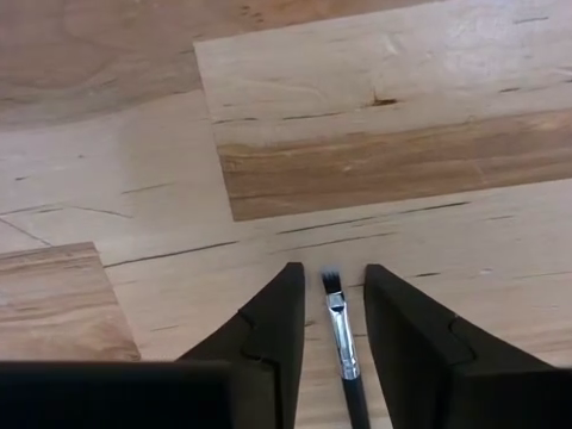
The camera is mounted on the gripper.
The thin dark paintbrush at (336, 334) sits 107 millimetres from the camera.
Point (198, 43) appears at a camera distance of 77 millimetres.
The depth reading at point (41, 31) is 77 millimetres.
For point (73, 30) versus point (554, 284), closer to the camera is point (73, 30).
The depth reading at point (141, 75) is 80 millimetres.
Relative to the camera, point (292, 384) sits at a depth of 79 millimetres.
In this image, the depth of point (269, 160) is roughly 87 millimetres.
